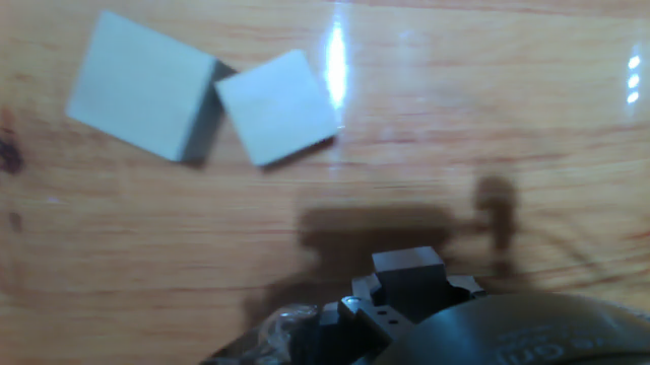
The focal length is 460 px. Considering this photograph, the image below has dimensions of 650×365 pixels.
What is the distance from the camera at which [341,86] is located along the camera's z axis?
292mm

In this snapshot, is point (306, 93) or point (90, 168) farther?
point (90, 168)

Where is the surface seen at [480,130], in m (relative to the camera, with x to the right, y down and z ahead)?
(0.095, -0.035, 0.295)

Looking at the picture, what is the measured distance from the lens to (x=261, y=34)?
0.289m

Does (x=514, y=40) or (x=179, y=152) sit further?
(x=514, y=40)

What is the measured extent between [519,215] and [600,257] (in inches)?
2.39

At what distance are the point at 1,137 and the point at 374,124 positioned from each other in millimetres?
239

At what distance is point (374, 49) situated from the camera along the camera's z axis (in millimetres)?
290

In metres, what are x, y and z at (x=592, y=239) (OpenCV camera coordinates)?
(0.170, 0.035, 0.301)

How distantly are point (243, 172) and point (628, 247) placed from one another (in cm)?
25.6

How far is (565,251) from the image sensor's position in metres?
0.302

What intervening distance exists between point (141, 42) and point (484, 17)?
20.2 cm

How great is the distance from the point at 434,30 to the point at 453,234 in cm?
13.1

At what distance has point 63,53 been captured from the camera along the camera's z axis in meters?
0.290

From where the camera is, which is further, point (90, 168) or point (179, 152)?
point (90, 168)

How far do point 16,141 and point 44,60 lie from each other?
5.5 cm

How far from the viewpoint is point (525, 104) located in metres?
0.293

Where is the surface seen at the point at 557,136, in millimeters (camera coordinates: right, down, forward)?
(144, -31, 295)

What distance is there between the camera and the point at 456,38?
28.9 centimetres

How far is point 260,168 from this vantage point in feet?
0.976

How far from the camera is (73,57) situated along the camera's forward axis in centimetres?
29.0
